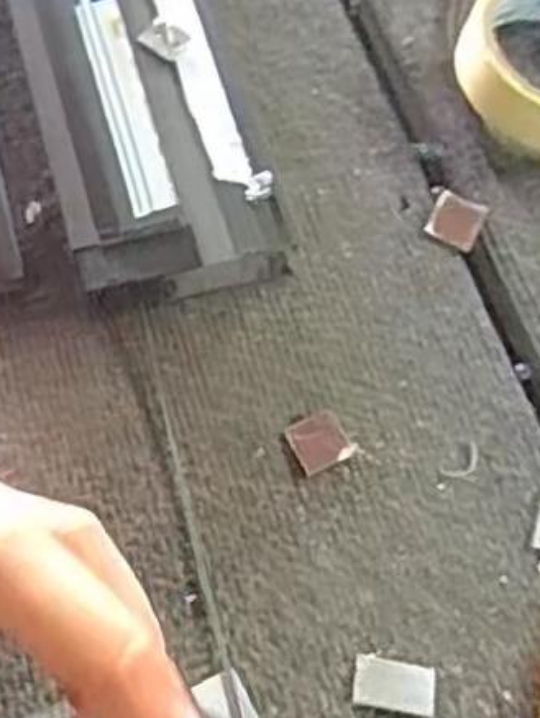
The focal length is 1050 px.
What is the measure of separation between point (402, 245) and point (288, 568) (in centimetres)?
15.2

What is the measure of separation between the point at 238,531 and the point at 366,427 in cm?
6.6

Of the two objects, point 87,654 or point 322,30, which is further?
point 322,30

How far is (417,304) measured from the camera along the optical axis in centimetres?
43.9

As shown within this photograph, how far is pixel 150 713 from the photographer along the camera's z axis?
0.159m

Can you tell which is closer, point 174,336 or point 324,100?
point 174,336

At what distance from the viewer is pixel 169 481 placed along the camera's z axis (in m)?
0.393

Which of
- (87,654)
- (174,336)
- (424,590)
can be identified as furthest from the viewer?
(174,336)

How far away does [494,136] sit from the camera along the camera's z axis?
1.561 ft

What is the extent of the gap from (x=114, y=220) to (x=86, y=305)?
36 mm

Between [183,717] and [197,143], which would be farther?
[197,143]

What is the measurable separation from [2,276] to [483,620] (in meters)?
0.228

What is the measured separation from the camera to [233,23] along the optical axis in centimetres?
50.7

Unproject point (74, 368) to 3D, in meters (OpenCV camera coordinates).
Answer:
(-0.077, 0.004, 0.410)

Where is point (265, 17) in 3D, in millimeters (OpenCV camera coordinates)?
(-3, -164, 511)

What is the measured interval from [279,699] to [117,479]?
100mm

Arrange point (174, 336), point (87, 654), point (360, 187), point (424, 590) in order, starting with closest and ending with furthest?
point (87, 654) < point (424, 590) < point (174, 336) < point (360, 187)

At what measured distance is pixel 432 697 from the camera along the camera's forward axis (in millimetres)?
360

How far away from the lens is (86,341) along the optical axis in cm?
41.6

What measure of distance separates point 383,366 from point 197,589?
11.8 cm

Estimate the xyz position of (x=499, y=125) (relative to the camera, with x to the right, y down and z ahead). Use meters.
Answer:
(0.101, -0.103, 0.474)

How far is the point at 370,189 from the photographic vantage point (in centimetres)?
46.7

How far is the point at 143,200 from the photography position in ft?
1.393
